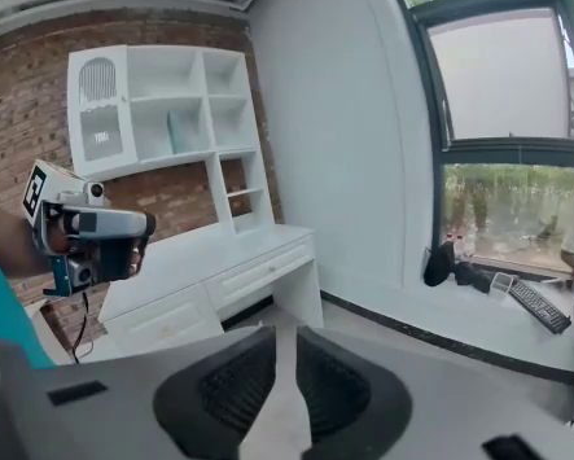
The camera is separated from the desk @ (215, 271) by 74.0 centimetres.
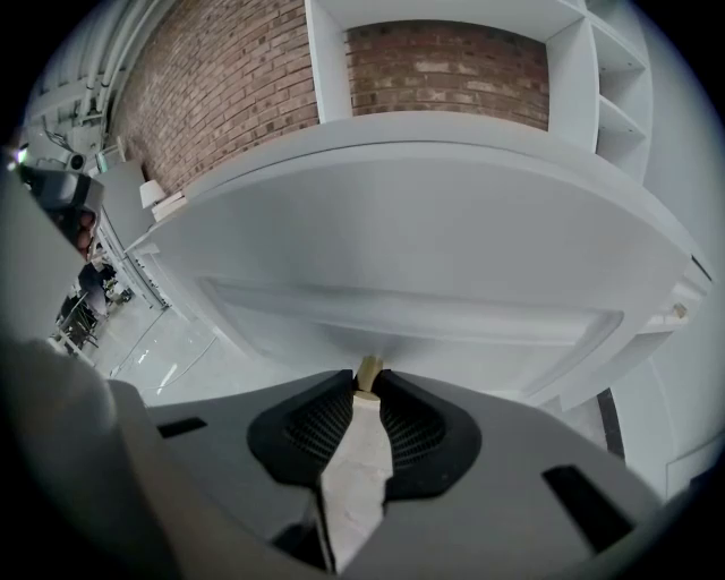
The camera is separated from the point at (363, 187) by 6.3 centimetres.
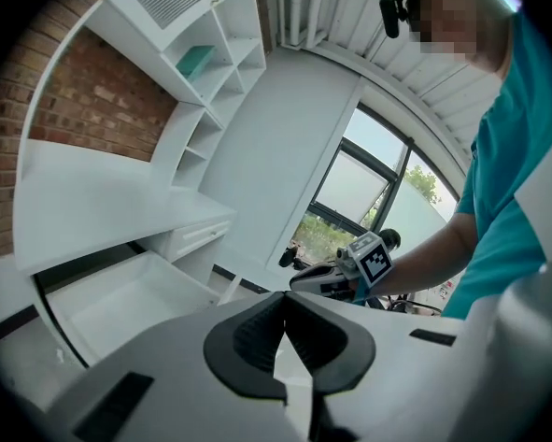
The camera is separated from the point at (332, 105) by 111.8 centimetres.
